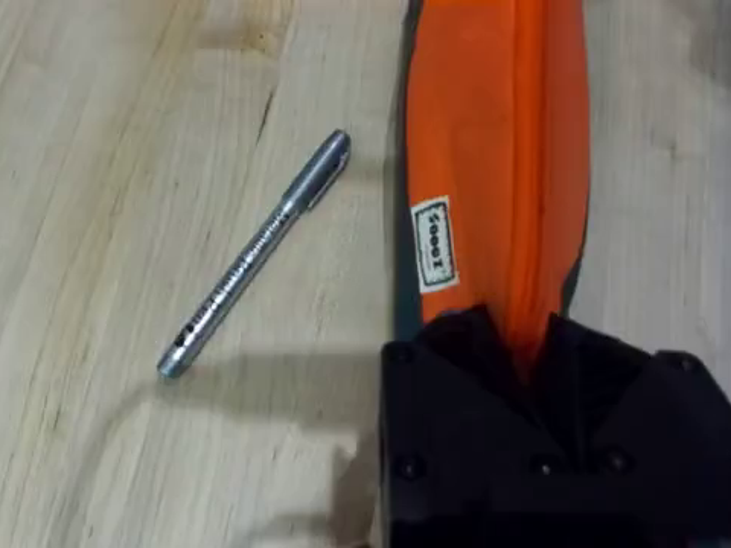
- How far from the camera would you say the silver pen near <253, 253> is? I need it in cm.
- 26.1 cm.
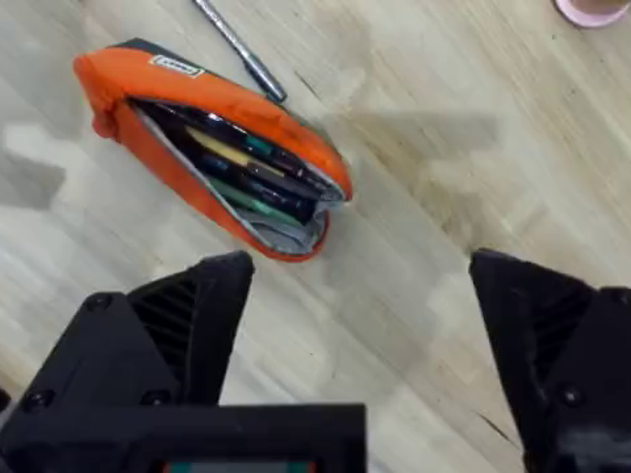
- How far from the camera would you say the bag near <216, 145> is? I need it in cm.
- 40.2 cm.
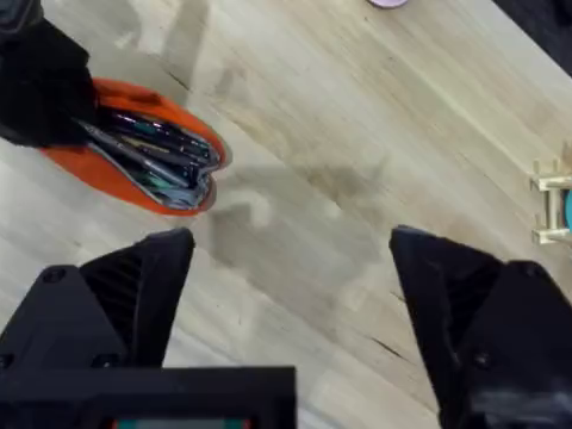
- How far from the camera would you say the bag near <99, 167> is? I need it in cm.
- 40.3 cm.
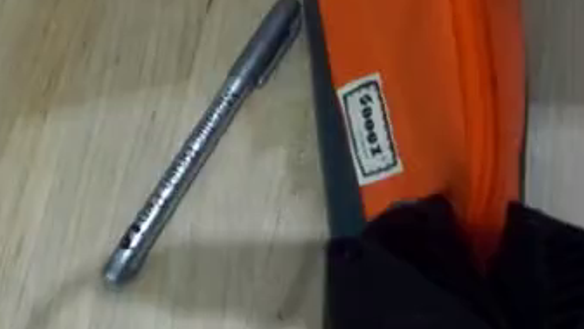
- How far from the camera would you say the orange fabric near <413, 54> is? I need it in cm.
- 20.2 cm.
